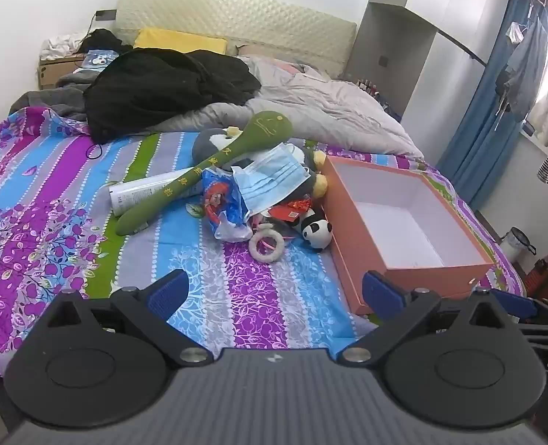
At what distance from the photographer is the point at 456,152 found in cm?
215.3

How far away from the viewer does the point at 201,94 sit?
0.74 metres

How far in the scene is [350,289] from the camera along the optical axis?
1.482 ft

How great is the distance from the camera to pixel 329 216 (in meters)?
0.57

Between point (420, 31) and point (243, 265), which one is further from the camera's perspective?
point (420, 31)

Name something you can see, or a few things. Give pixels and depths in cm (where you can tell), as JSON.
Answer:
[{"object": "black garment", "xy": [158, 84], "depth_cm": 63.2}, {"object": "white tube", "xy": [143, 195], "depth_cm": 48.2}, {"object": "striped floral sheet", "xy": [239, 302], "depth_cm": 41.2}, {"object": "printed plastic bag", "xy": [221, 206], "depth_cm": 47.7}, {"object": "grey penguin plush", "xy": [212, 141], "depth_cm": 59.1}, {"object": "pale fabric ring", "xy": [266, 245]}]

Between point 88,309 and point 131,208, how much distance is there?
1.480 feet

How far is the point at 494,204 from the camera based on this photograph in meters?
1.93

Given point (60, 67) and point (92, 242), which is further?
point (60, 67)

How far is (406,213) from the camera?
72.8 centimetres

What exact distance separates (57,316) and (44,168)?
2.184 feet

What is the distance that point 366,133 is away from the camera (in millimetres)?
1003

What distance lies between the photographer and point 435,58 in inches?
61.46

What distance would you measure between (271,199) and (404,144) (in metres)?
0.84

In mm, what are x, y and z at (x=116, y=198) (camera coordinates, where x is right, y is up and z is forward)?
(-293, 42, 453)

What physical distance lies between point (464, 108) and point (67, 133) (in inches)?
110.36

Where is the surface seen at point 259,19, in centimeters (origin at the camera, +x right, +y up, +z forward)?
(-10.5, 145.2, 158.6)

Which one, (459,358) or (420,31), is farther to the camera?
(420,31)
